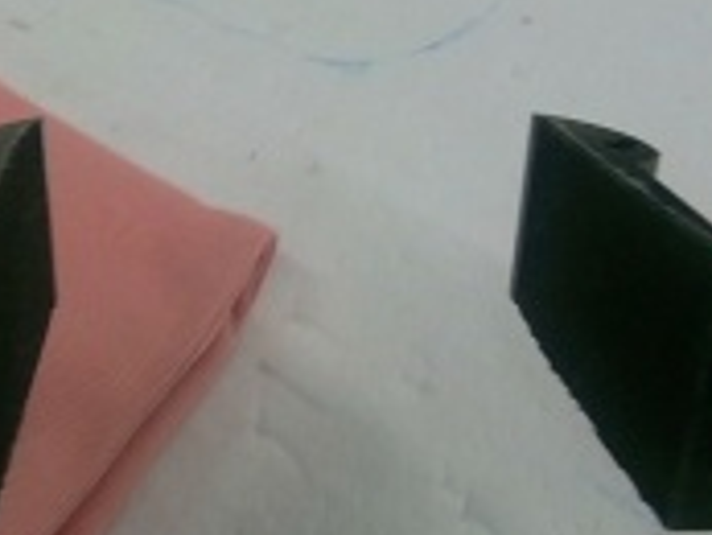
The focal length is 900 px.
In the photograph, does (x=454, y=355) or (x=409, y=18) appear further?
(x=409, y=18)

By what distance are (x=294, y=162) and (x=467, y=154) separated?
0.112 ft

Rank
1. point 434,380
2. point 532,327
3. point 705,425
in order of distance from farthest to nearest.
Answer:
point 434,380, point 532,327, point 705,425

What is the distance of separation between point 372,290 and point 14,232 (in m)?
0.083

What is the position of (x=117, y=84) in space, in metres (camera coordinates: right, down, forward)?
(-0.051, -0.040, 0.186)

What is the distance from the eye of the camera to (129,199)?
0.555 ft

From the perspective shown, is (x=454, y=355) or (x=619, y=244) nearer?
(x=619, y=244)

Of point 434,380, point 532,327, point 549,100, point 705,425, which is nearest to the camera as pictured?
point 705,425

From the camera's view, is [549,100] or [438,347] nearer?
[438,347]

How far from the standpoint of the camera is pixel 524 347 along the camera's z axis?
16.1 centimetres

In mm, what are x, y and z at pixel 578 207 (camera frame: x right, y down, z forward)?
(24, -7, 106)

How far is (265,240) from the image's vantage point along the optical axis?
0.166 metres

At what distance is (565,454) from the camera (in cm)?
15.2

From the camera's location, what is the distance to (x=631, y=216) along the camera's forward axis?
0.317 ft

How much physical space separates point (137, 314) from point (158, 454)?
0.083 ft

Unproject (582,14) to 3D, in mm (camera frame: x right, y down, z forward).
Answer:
(49, -56, 205)

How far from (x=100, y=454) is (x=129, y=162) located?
2.40 inches

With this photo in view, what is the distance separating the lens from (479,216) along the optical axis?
17.5cm

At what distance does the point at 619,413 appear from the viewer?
0.101 m

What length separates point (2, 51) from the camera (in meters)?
0.188

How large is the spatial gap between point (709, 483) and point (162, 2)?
0.155 meters

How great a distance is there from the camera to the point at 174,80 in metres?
0.187
